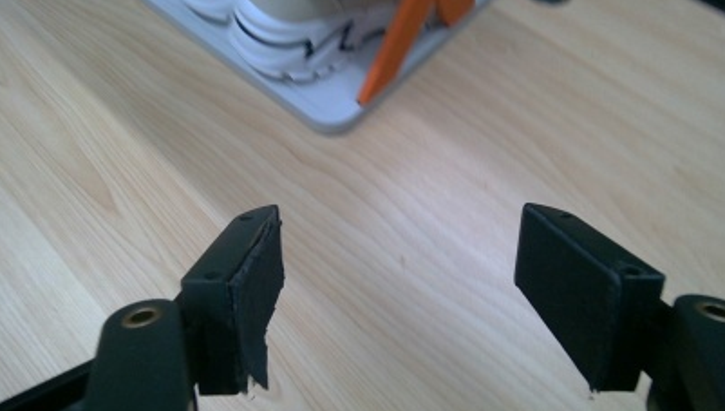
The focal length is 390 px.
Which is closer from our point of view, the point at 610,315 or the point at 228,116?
the point at 610,315

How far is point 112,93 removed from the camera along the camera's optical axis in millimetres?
287

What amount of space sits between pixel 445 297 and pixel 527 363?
0.187 ft

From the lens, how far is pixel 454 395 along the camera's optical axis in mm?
213

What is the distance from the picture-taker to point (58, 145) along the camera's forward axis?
267mm

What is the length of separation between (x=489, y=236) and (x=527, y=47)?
176 millimetres

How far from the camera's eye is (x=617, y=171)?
0.911 feet

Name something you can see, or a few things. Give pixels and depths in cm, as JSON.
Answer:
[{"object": "sneakers", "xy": [264, 31], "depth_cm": 25.6}, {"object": "orange post", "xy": [404, 40], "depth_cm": 26.0}]

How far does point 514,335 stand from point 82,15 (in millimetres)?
401

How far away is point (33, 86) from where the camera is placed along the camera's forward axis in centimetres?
28.6

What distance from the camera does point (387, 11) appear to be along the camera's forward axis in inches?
11.38

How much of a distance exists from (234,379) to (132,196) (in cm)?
22.4

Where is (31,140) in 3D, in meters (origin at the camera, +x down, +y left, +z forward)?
(-0.044, 0.225, 0.267)

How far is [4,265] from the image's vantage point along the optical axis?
0.231 metres

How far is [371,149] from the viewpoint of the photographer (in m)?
0.276

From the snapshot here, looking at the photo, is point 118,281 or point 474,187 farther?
point 474,187

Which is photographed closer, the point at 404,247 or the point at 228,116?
the point at 404,247

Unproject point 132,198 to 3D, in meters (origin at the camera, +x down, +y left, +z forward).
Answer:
(-0.005, 0.147, 0.253)
